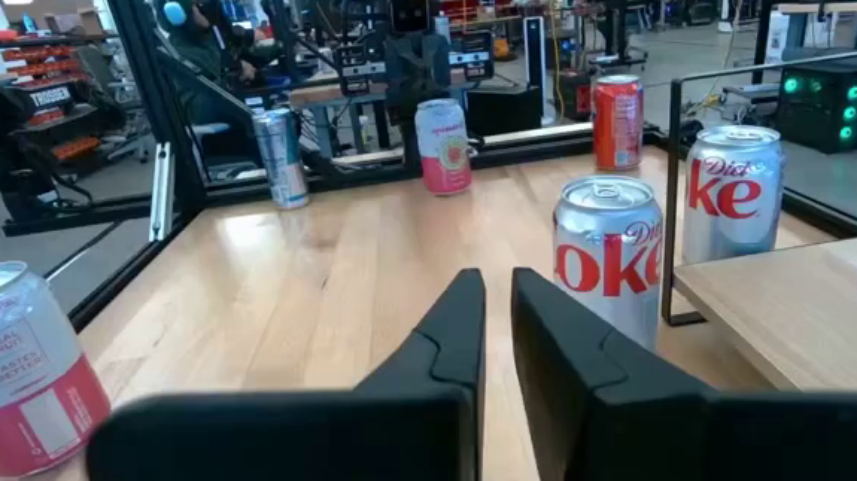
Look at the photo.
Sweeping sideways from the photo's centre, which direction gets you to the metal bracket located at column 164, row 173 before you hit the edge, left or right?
Left.
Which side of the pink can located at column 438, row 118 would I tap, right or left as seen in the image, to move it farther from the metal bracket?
Left.
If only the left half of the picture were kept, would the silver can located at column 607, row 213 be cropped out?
Yes.
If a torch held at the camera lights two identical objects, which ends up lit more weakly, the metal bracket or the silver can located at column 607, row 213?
The metal bracket.
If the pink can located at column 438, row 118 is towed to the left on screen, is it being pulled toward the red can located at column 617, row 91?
No.
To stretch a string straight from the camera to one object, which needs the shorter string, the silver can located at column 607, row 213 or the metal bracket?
The silver can.
